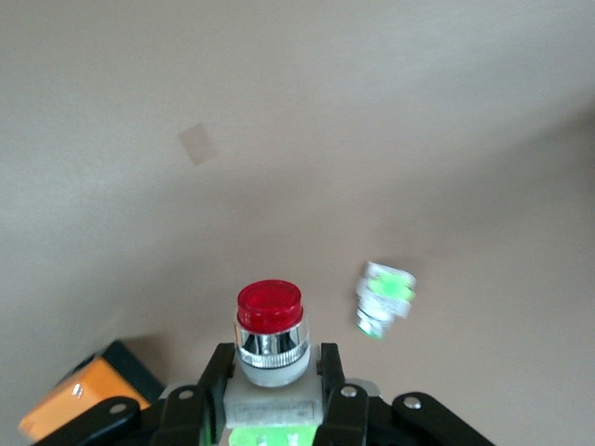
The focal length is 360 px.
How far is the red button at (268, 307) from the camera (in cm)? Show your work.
True span ≈ 2.4 cm
Edge pixels: (238, 307), (301, 307)
Span in the image = 301 − 238 = 63 px
Distance from the camera = focal length × true span ÷ span in the image = 360 × 2.4 ÷ 63 = 13.7 cm
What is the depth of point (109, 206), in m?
0.317
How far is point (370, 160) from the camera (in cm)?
30.8
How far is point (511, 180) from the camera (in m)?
0.314
